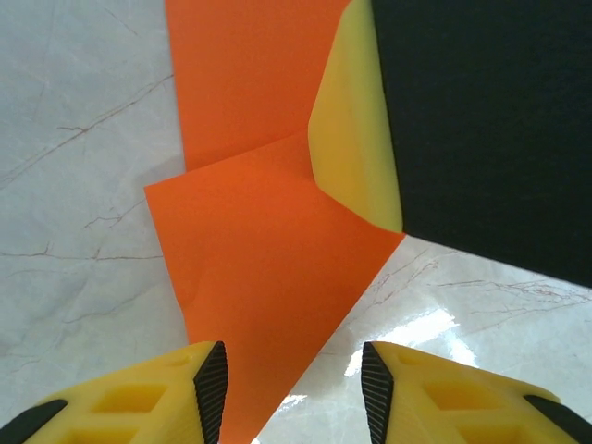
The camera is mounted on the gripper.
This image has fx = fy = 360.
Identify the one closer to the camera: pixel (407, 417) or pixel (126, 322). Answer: pixel (407, 417)
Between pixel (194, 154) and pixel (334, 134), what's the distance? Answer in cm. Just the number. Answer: 6.3
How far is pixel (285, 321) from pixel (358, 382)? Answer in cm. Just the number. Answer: 3.5
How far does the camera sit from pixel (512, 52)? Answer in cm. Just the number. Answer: 3.9
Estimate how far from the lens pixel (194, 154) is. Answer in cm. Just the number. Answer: 11.6
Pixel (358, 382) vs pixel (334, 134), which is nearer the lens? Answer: pixel (334, 134)
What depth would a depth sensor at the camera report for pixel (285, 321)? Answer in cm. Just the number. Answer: 11.5
